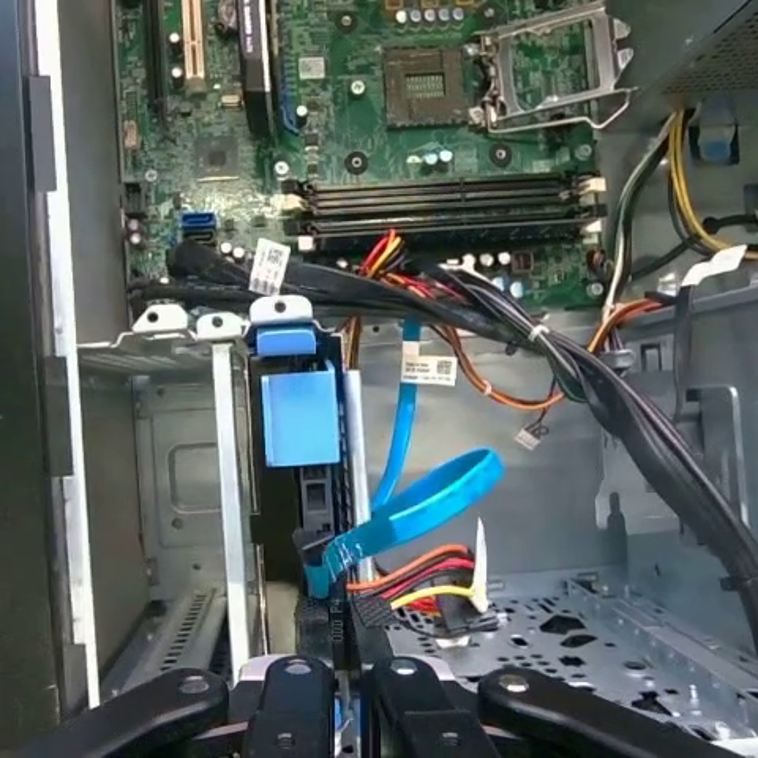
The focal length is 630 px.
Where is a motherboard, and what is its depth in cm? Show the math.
Pixel: (308, 125)
Edges: (122, 154), (594, 154)
Size in pixels = 594 - 122 = 472 px
Actual size ≈ 24.3 cm
Distance from the camera = focal length × actual size / size in pixels = 630 × 24.3 / 472 = 32.4 cm
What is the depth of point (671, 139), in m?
0.305
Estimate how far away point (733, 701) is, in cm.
19.7
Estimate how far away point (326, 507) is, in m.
0.183
